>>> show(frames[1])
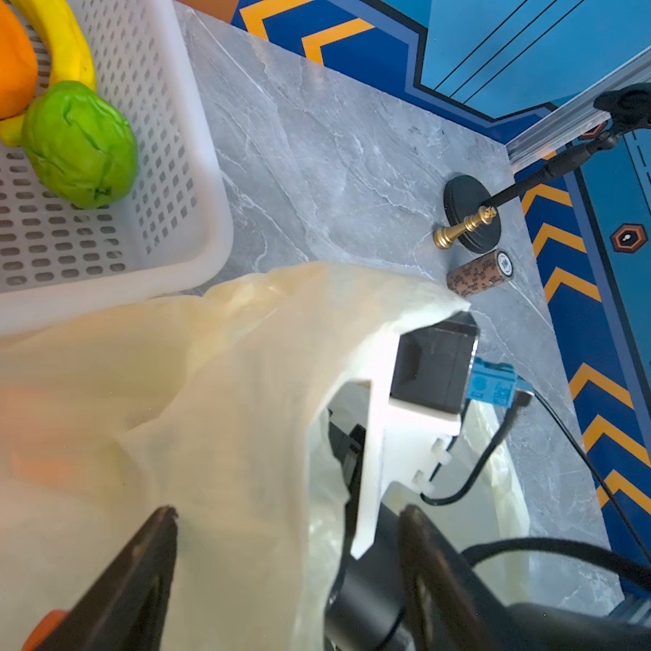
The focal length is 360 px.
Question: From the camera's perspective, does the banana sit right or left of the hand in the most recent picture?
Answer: left

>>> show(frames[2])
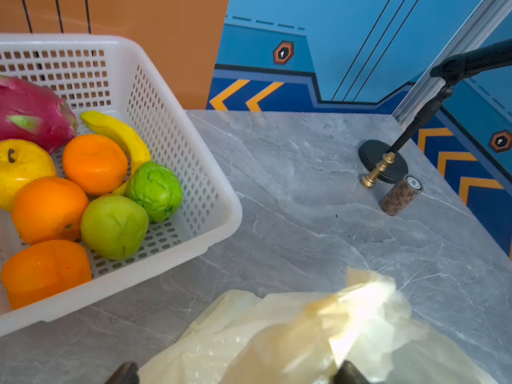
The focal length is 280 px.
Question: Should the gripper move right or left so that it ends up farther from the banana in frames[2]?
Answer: right

